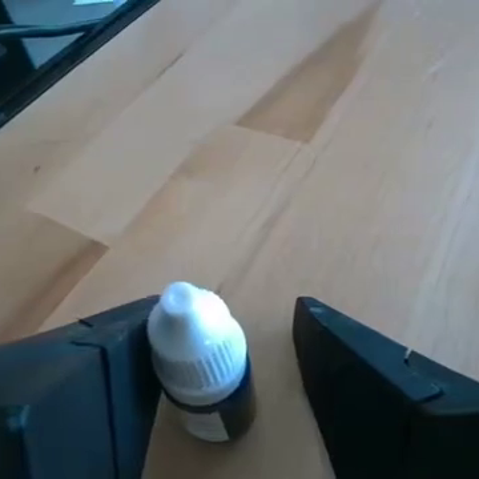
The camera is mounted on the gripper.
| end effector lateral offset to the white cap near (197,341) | 1.0 cm to the left. |
